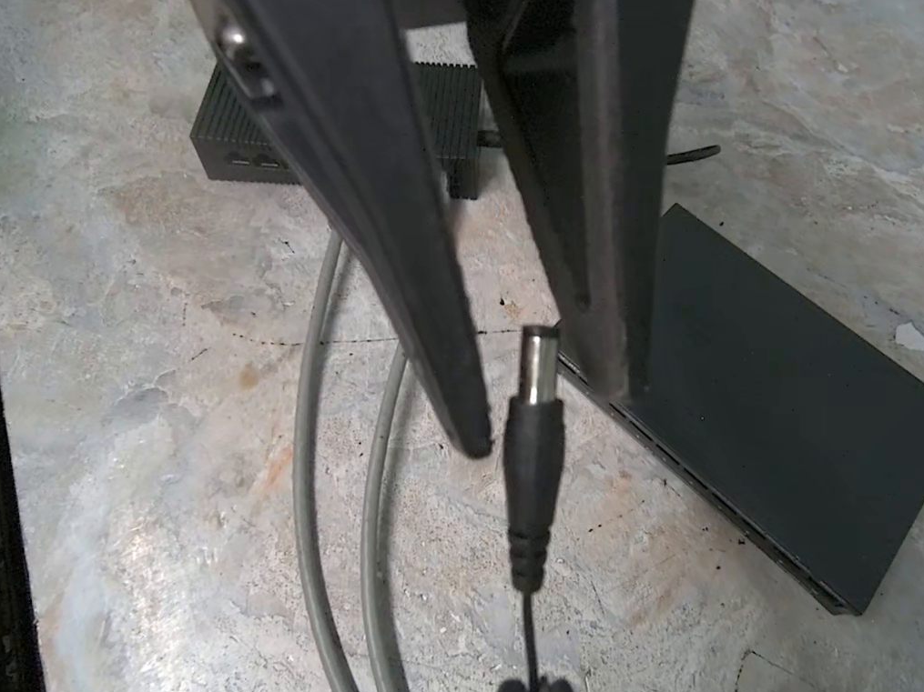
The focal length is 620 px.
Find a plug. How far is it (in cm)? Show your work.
Position in the image: (537, 429)
Opposite edges: (533, 325), (533, 593)
Size in the image = 593 − 325 = 268 px
Real size ≈ 3.4 cm
Depth = focal length × real size / size in the image = 620 × 3.4 / 268 = 7.9 cm
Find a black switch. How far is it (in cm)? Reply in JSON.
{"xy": [797, 411], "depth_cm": 26.2}
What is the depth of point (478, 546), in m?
0.25
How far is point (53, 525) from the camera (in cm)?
24.4
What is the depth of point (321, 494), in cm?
25.7
